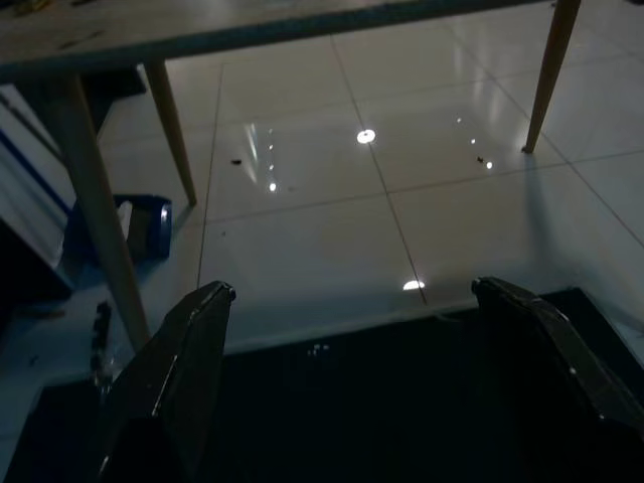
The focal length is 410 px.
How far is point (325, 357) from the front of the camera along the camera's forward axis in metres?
0.91

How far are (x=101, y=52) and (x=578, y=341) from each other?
1.384 ft

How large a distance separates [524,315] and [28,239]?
119.3 centimetres

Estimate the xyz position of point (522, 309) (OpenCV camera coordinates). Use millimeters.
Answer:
(42, 15, 89)

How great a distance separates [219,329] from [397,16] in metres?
0.35

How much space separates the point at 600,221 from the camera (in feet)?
3.54

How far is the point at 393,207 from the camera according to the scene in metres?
1.21

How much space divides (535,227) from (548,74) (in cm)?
38.8

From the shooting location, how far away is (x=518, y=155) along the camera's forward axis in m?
1.29

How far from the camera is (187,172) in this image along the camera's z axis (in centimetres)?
120.3

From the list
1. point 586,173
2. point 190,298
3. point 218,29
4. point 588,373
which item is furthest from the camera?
point 586,173

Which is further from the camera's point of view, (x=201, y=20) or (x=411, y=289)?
(x=411, y=289)

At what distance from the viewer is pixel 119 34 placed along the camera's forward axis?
0.37 metres

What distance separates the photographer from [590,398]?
0.06 m

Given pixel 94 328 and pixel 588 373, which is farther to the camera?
pixel 94 328

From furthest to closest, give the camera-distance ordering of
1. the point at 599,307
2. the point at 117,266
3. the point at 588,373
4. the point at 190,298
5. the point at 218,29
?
1. the point at 599,307
2. the point at 117,266
3. the point at 218,29
4. the point at 190,298
5. the point at 588,373

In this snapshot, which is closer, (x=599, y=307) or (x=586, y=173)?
(x=599, y=307)

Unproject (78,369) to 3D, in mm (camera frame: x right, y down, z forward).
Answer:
(-581, 301, 959)

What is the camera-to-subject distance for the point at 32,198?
1039mm

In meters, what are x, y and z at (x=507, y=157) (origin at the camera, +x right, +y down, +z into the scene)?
(0.567, -0.263, 1.292)

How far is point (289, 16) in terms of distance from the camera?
350 mm

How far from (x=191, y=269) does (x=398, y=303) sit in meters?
0.57

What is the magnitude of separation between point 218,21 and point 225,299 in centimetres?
33.1
